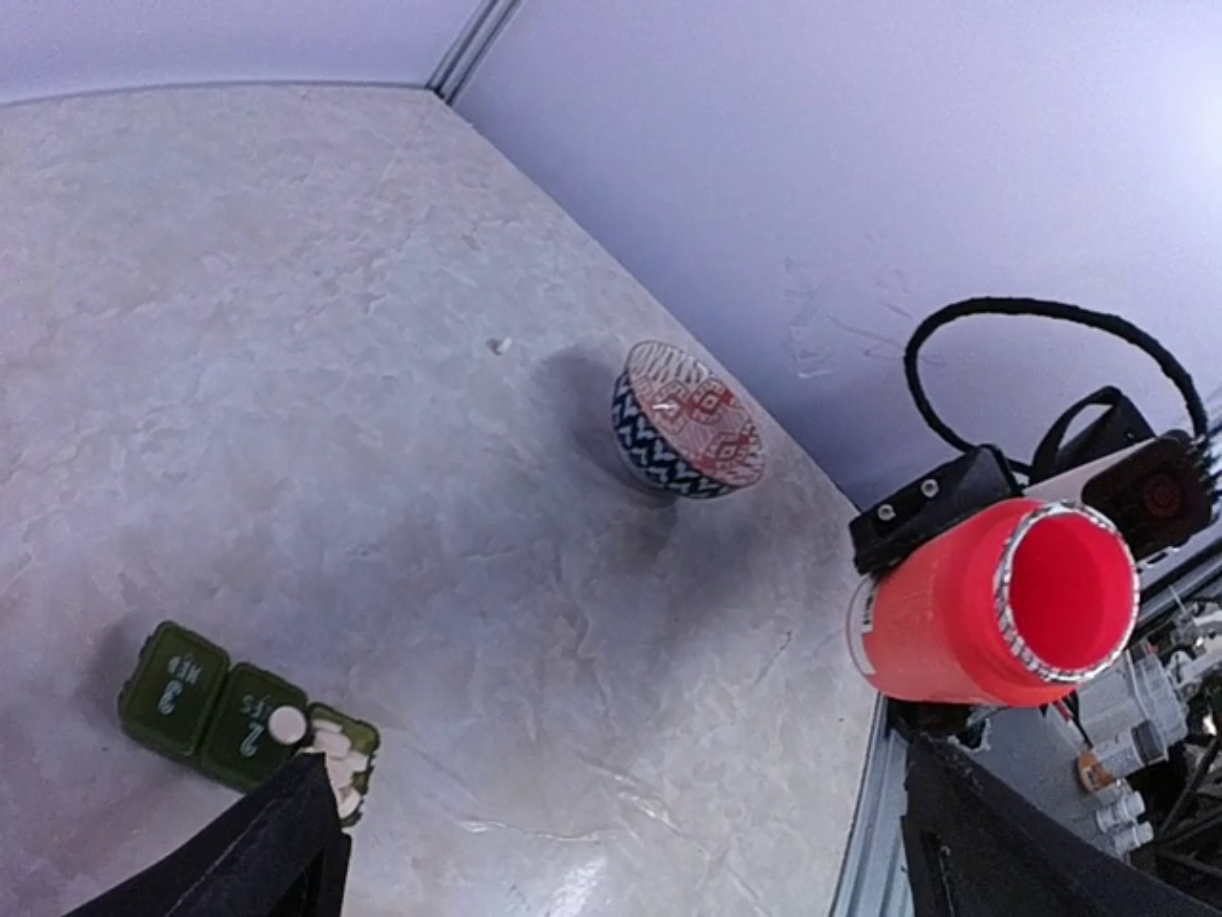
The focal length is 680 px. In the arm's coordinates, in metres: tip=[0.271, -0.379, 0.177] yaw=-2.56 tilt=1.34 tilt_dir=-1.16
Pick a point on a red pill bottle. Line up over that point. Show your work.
Red pill bottle: at (1033, 610)
Going straight down, the gripper lands at: (342, 901)
Gap right in the picture ≈ 0.112 m
Gap up in the picture ≈ 0.051 m
Picture right, in the arm's axes = (cos(yaw), sin(yaw)) = (cos(-2.56), sin(-2.56)) = (-0.836, -0.549)
Picture up, in the arm's axes = (-sin(yaw), cos(yaw)) = (0.549, -0.836)
Move = gap right · picture right + gap up · picture up = 0.112 · (-0.836, -0.549) + 0.051 · (0.549, -0.836) = (-0.066, -0.104) m
New position = tip + move = (0.271, -0.379) + (-0.066, -0.104) = (0.205, -0.483) m
Distance to move = √((-0.066)² + (-0.104)²) = 0.123 m
Lined up before moving (within 0.02 m)? 0.123 ≥ 0.02, so no
